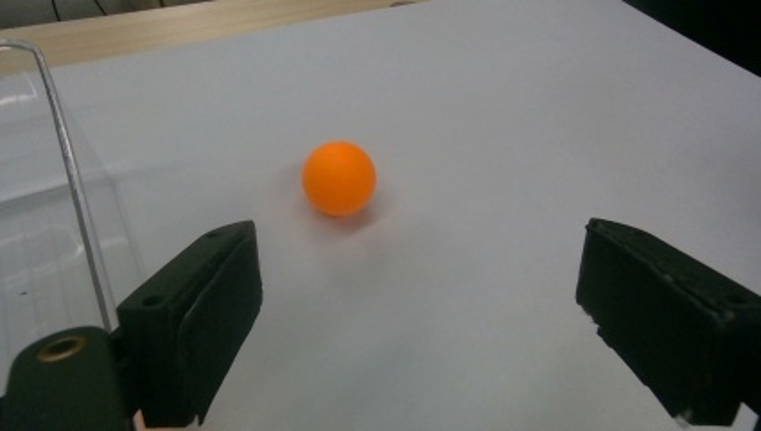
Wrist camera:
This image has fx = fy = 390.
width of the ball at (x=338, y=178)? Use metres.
approximately 0.038 m
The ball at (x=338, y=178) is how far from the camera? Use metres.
approximately 0.195 m
